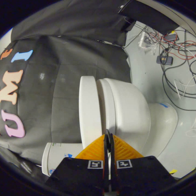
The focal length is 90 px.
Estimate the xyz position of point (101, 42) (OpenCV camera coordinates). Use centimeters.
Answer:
(1.2, -67.6, 77.5)

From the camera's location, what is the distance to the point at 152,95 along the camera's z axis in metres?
0.400

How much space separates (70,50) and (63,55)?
0.290 ft

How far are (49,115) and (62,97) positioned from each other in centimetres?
18.3

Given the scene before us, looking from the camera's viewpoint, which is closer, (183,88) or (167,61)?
(183,88)

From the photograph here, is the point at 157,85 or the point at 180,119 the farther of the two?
the point at 157,85

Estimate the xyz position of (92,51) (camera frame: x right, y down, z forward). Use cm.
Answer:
(-6.9, -49.8, 73.1)

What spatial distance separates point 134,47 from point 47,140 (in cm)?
112.4

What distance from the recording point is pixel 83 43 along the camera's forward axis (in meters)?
0.719

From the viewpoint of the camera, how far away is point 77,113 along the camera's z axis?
65.5 cm

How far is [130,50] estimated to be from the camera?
64.5 centimetres

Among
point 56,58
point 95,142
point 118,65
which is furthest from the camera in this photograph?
point 118,65

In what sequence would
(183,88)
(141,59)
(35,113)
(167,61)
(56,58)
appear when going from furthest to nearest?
(56,58), (35,113), (141,59), (167,61), (183,88)

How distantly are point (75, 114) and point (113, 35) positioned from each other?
3.071 feet

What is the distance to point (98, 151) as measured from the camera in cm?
8.9

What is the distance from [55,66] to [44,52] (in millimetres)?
234

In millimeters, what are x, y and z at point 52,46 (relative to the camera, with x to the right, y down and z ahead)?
(-465, -572, 638)

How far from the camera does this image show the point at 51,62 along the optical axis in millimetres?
630

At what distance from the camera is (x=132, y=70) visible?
0.616m

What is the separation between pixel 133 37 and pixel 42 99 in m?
0.959

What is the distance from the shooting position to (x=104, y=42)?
0.766m

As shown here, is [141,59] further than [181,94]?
Yes

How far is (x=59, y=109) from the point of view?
62.2cm
